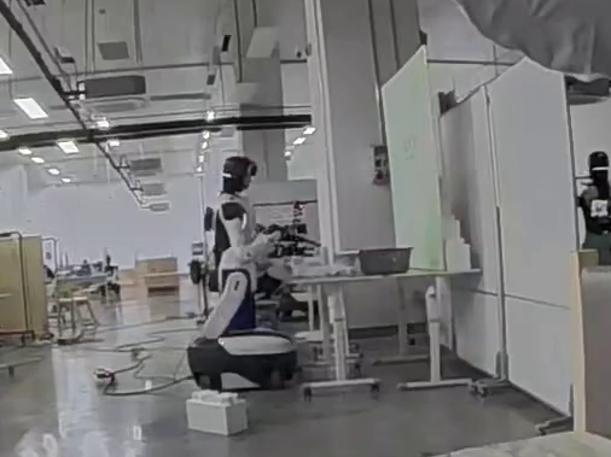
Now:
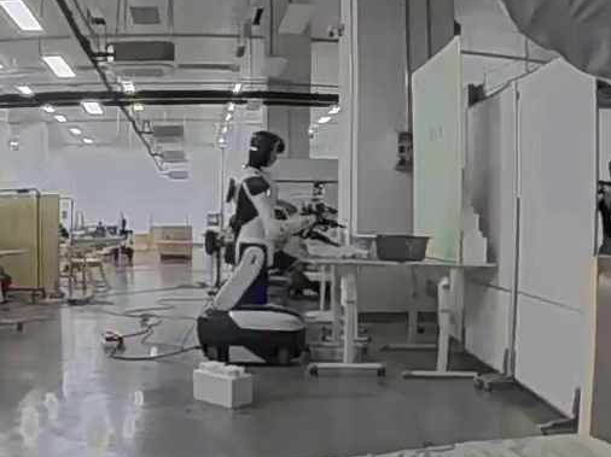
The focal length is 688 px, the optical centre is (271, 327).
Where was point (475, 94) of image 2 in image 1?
[445, 102]
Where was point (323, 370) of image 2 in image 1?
[316, 390]
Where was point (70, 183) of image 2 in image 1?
[52, 224]
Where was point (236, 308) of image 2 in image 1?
[224, 335]
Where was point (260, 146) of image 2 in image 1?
[233, 171]
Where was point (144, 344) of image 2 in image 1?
[137, 378]
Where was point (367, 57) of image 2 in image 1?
[336, 74]
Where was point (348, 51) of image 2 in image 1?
[317, 69]
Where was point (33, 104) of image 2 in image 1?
[9, 147]
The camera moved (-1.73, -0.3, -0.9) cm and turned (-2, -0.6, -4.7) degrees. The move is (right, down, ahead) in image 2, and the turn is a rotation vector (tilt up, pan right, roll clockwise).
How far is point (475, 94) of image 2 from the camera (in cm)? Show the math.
In image 1: (445, 102)
Lens distortion: too large to triangulate
Depth: about 443.6 cm
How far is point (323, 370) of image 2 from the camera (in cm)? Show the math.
In image 1: (316, 390)
Lens distortion: small
With the camera's turn undone = (316, 390) rotated by (2, 0.6, 4.7) degrees = (319, 370)
Parallax in x = 319 - 323 = -4 px, too small to triangulate
Depth: about 430.9 cm
